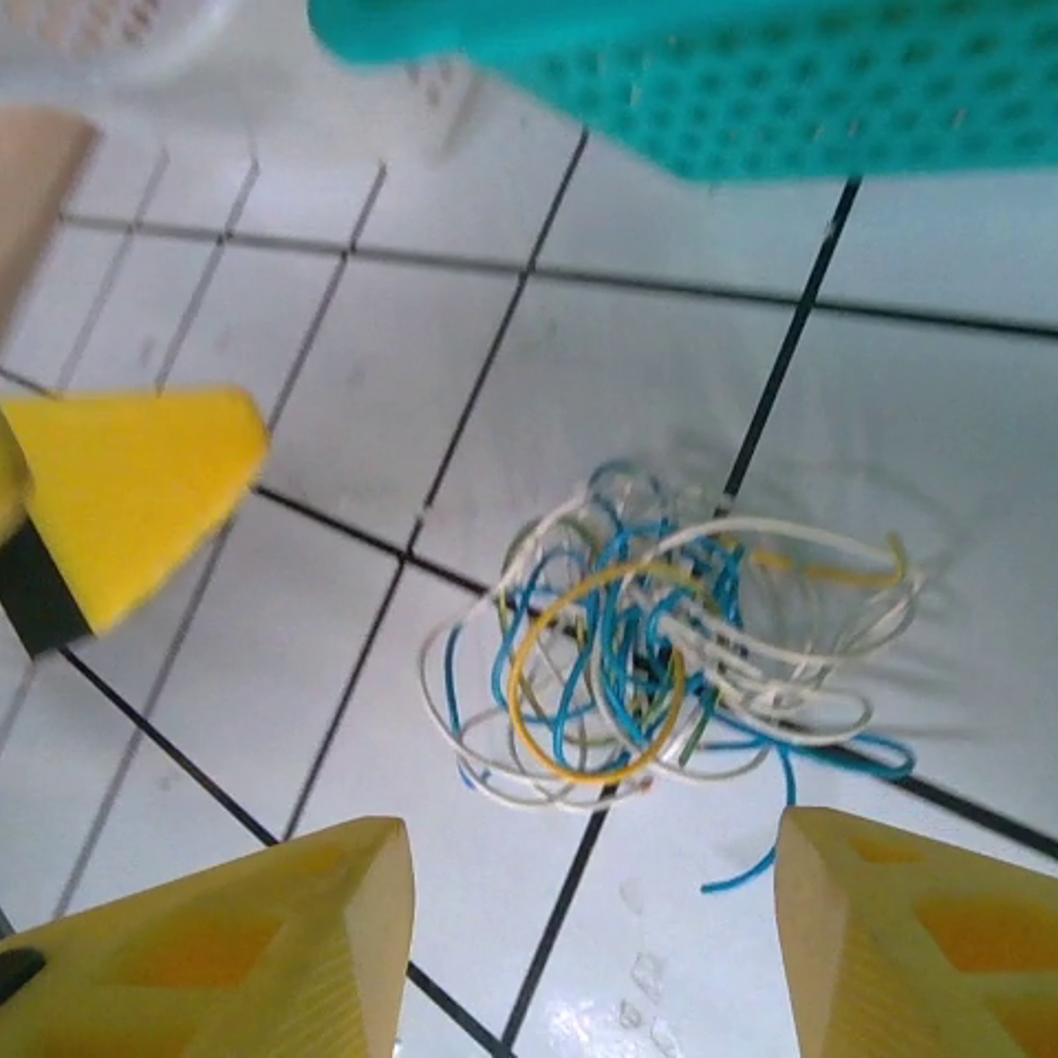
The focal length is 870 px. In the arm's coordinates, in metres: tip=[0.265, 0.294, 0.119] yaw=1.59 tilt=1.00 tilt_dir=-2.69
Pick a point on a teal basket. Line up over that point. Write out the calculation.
Teal basket: pixel (743, 89)
Spot straight below the gripper: (877, 880)
Gap right in the picture ≈ 0.014 m (measured parallel to the ground, though from here the point appears left of the landing spot)
Gap up in the picture ≈ 0.150 m
Picture right, in the arm's axes = (cos(yaw), sin(yaw)) = (cos(1.59), sin(1.59)) = (-0.019, 1.000)
Picture up, in the arm's axes = (-sin(yaw), cos(yaw)) = (-1.000, -0.019)
Move = gap right × picture right + gap up × picture up = 0.014 × (-0.019, 1.000) + 0.150 × (-1.000, -0.019) = (-0.150, 0.011) m
New position = tip + move = (0.265, 0.294) + (-0.150, 0.011) = (0.115, 0.305) m
Distance to move = √((-0.150)² + 0.011²) = 0.150 m
Lined up before moving (within 0.02 m)? 0.150 ≥ 0.02, so no
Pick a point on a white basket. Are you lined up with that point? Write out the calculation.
White basket: pixel (153, 67)
Spot straight below the gripper: (877, 880)
Gap right in the picture ≈ -0.131 m
Gap up in the picture ≈ 0.208 m
Picture right, in the arm's axes = (cos(yaw), sin(yaw)) = (cos(1.59), sin(1.59)) = (-0.019, 1.000)
Picture up, in the arm's axes = (-sin(yaw), cos(yaw)) = (-1.000, -0.019)
Move = gap right × picture right + gap up × picture up = -0.131 × (-0.019, 1.000) + 0.208 × (-1.000, -0.019) = (-0.206, -0.135) m
New position = tip + move = (0.265, 0.294) + (-0.206, -0.135) = (0.059, 0.159) m
Distance to move = √((-0.206)² + (-0.135)²) = 0.246 m
Lined up (within 0.02 m)? 0.246 ≥ 0.02, so no
